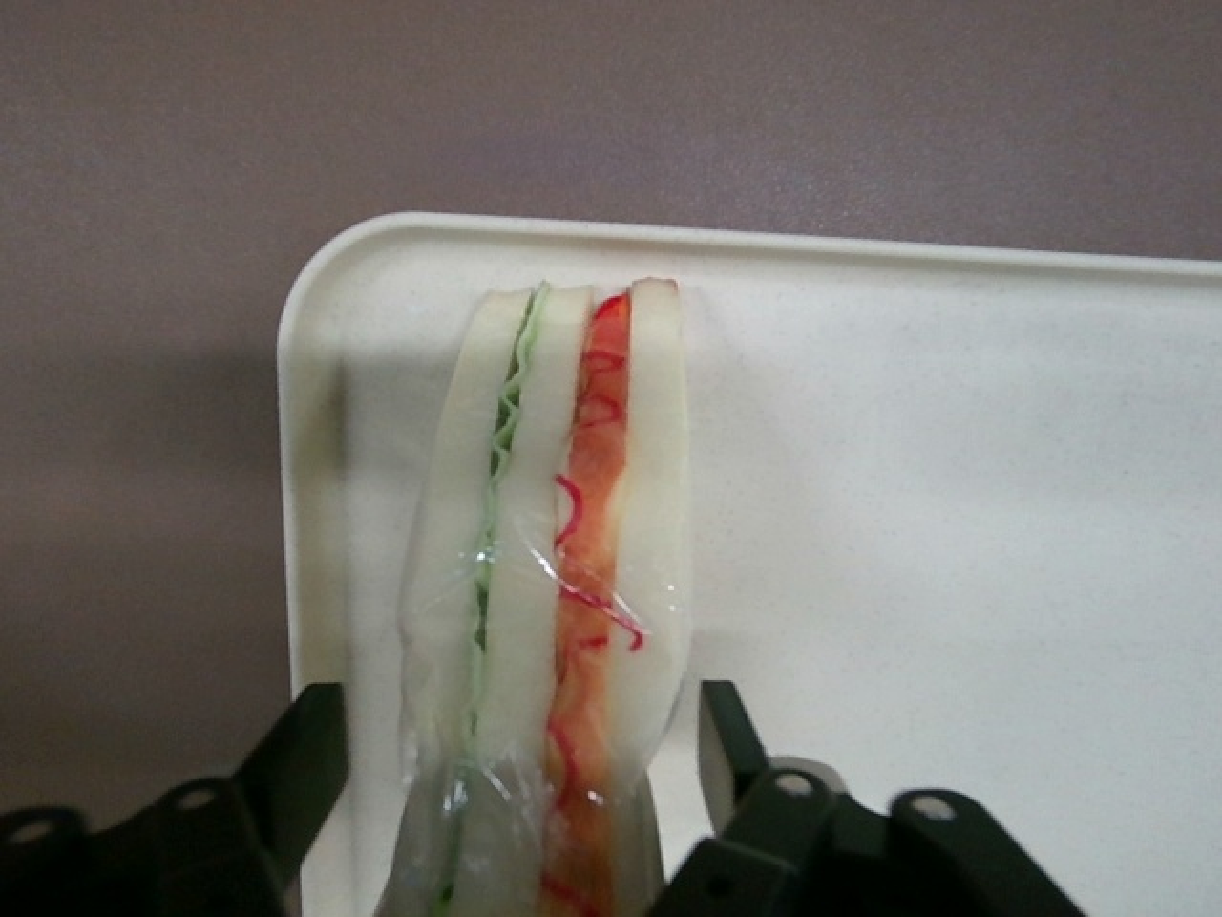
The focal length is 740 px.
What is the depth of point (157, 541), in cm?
20.3
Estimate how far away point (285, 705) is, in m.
0.213
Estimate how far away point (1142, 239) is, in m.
0.186
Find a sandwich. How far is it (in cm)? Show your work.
Location: (545, 610)
Opposite edges: (405, 588), (691, 610)
Span in the image = √((691 - 405)² + (610 - 588)²) = 287 px
Real span ≈ 5.5 cm
Distance = focal length × real span / span in the image = 740 × 5.5 / 287 = 14.2 cm
